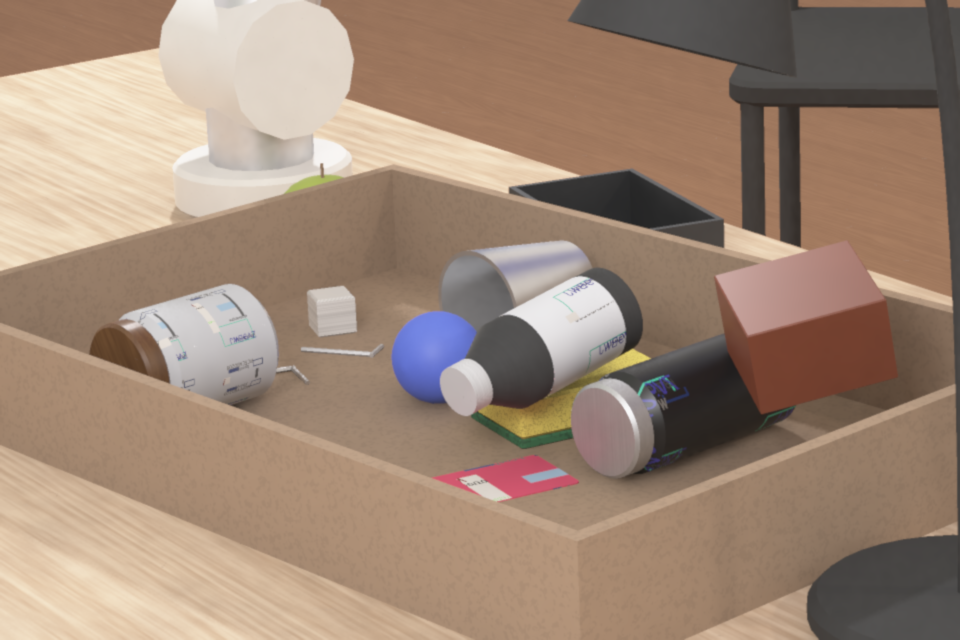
Input: Planning a pinch grasp: is the cube at (331,311) narrower than the 0.02 m finger gap?
Output: no
Input: Tell me if the jar at (665,410) is wider than 0.098 m.
Output: no
Input: Guess the length of the jar at (665,410). In m, please.
Output: 0.10 m
Input: Between the hex key at (343,351) and the box at (806,326), which is further from where the shot was taken?
Output: the hex key
Input: Report the depth value at the jar at (665,410). In m, please.
Output: 1.75 m
